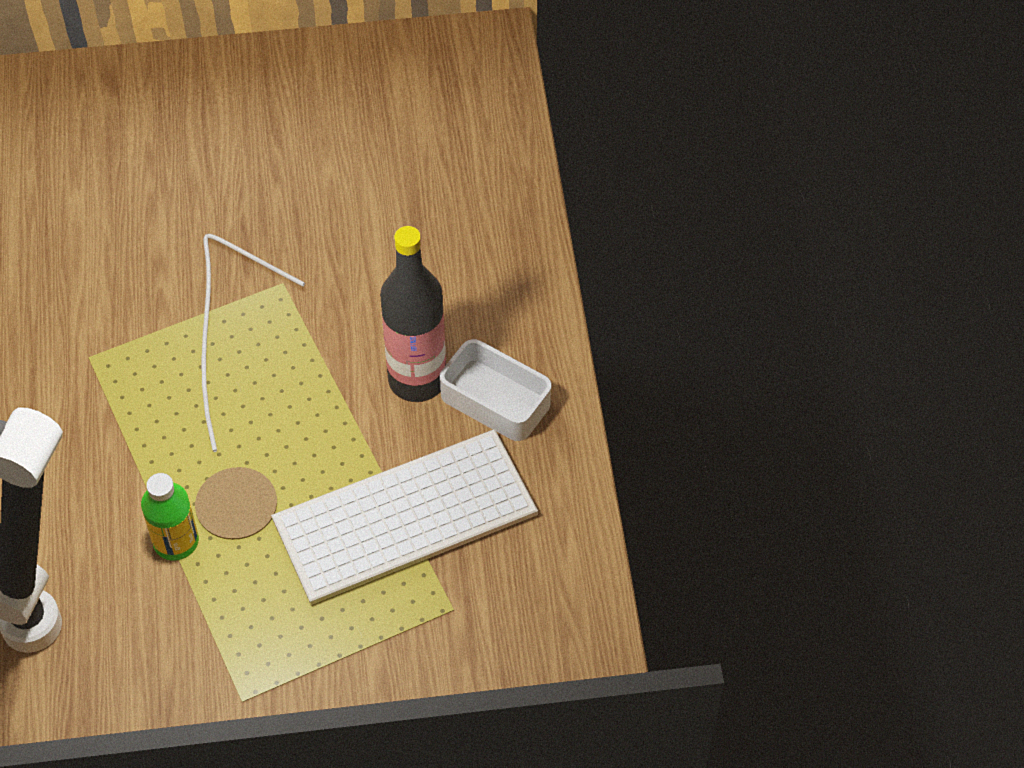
Input: How distant is the keyboard at <403, 516> from the bottle at <413, 322>? In feet, please.
Output: 0.8 feet
Input: Could you work out the distance between the coaster at <236, 503> and point <617, 419>? In feet, please.
Output: 4.2 feet
Input: Work out how far the keyboard at <403, 516> is from the camera's viewpoint. In feet, please.
Output: 8.1 feet
Input: Depth check: is the tray at <495, 390> in front of point <9, 528> from the camera's point of view?
Output: no
Input: Which is at less depth: point <617, 419> or the coaster at <236, 503>?
Output: the coaster at <236, 503>
Input: hey which is further back, point <273, 230> or point <710, 258>
Output: point <710, 258>
Input: Let me know the depth of the bottle at <413, 322>. In feet, please.
Output: 7.9 feet
